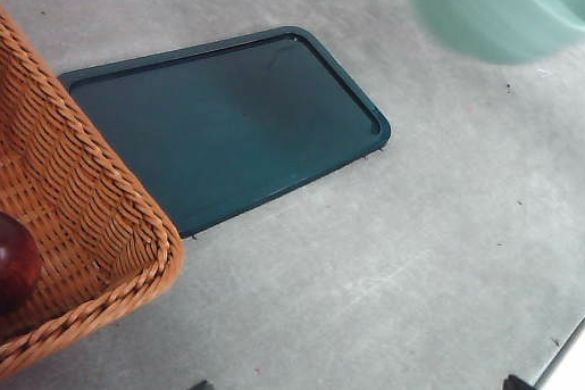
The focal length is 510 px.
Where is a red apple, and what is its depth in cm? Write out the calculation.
Location: (15, 263)
Endpoints: (14, 220), (14, 308)
Span in pixels = 308 - 220 = 88 px
Actual span ≈ 4.7 cm
Distance = focal length · actual span / span in pixels = 510 · 4.7 / 88 = 27.2 cm
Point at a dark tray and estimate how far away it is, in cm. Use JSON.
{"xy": [224, 125], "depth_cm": 43.9}
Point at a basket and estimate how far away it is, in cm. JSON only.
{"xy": [110, 248], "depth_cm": 32.4}
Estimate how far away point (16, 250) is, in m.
0.269
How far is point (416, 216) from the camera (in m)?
0.484
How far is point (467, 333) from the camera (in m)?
0.441
